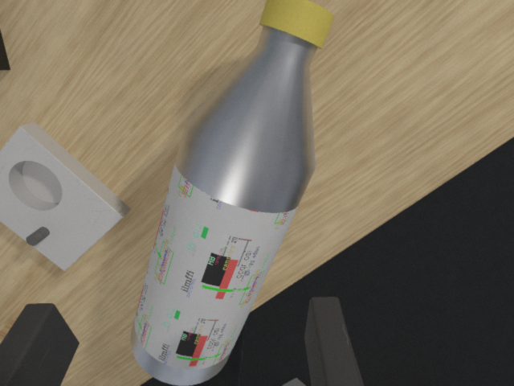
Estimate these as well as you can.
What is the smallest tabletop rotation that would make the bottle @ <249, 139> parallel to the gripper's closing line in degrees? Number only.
69

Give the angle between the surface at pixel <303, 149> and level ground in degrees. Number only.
55

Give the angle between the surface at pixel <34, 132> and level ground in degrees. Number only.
89

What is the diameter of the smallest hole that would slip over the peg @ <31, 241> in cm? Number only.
0.8

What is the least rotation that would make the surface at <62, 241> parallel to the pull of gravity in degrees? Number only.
90

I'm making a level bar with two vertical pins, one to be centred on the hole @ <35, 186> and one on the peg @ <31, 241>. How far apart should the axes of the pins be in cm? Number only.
3.4

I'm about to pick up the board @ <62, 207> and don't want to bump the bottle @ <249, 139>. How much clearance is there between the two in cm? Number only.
3.3

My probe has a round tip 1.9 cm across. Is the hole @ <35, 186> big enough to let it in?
yes

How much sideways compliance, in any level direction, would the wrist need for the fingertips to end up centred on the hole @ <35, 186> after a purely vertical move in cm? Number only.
12.6

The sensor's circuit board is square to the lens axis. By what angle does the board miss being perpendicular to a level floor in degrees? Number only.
66

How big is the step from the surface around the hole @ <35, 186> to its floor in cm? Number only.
1.2

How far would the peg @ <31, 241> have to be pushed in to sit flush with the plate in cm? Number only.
1.2

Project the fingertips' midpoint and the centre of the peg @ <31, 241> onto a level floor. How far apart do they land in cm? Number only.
13.2

